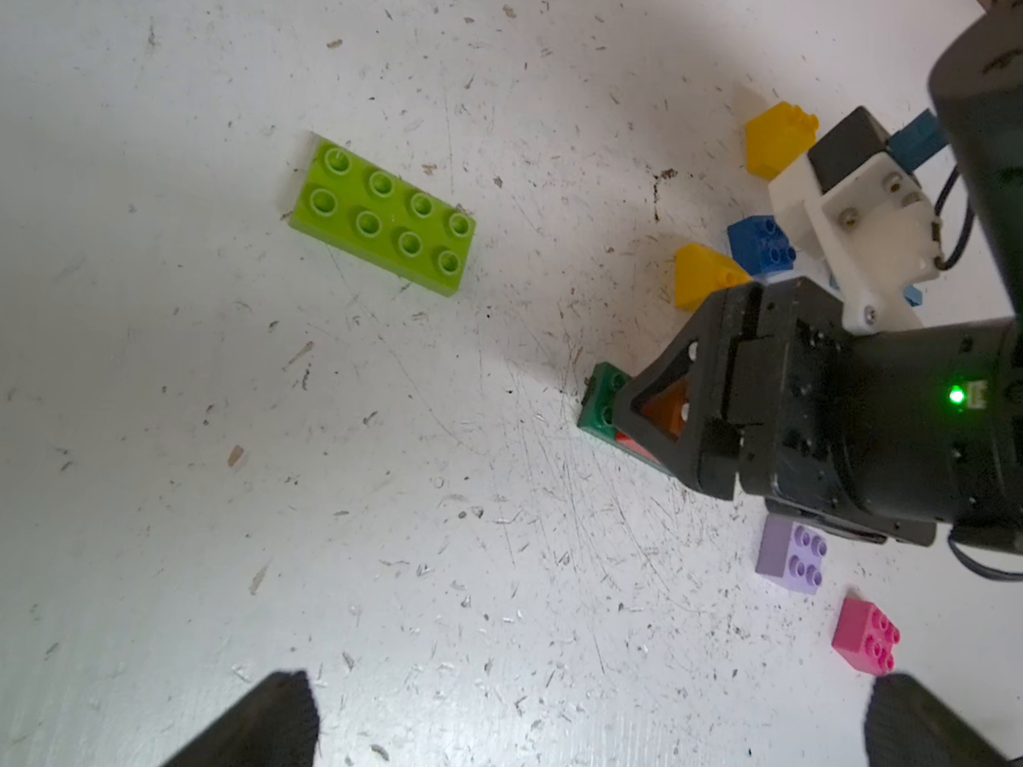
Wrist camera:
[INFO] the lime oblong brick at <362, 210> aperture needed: 3.3 centimetres
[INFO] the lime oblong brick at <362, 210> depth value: 21.2 centimetres
